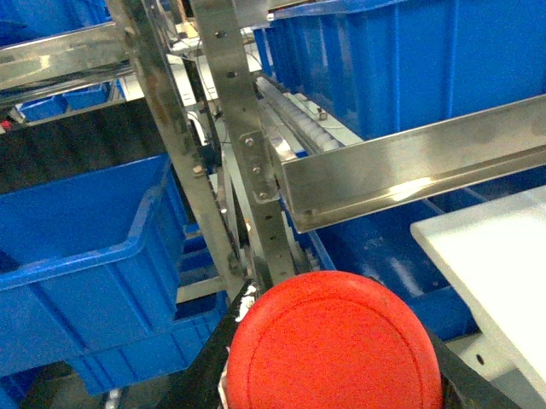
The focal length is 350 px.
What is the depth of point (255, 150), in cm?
47.7
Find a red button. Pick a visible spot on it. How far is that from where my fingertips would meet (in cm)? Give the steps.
Where the fingertips would meet: pixel (310, 290), depth ≈ 10.0 cm
Red button: pixel (334, 349), depth ≈ 6.5 cm
Ahead = object depth - fingertip depth = 6.5 - 10.0 = -3.5 cm
Right of the fingertips ≈ 0.2 cm
Down from the fingertips ≈ 0.3 cm
Distance = sqrt(ahead^2 + right^2 + down^2) = sqrt((-3.5)^2 + 0.2^2 + 0.3^2) = 3.5 cm
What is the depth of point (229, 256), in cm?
64.4
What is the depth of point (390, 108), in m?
0.391
